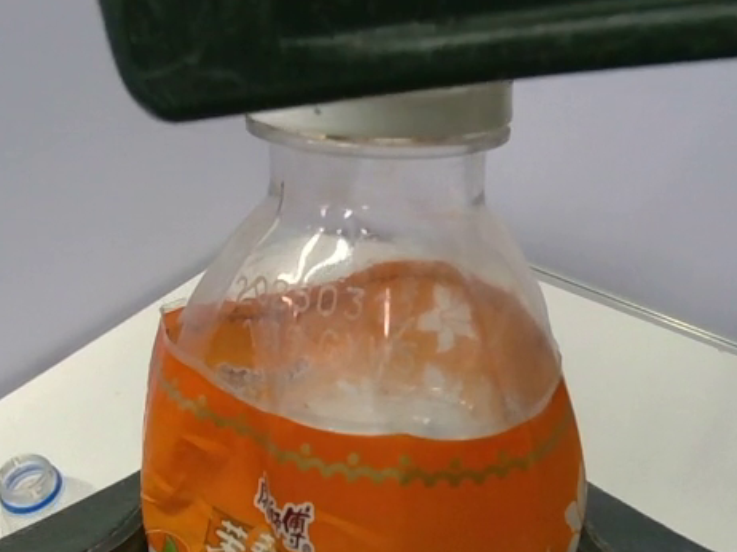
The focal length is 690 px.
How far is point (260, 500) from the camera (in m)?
0.073
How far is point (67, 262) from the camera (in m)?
0.724
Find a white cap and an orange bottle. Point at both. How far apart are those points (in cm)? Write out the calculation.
White cap: at (439, 114), depth: about 7.2 cm
Orange bottle: at (362, 485), depth: about 7.0 cm
Difference across the image: about 3.9 cm
Depth difference = 7.2 - 7.0 = 0.2 cm
Distance = sqrt(difference across the image^2 + depth difference^2) = sqrt(3.9^2 + 0.2^2) = 3.9 cm
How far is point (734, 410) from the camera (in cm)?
70.7
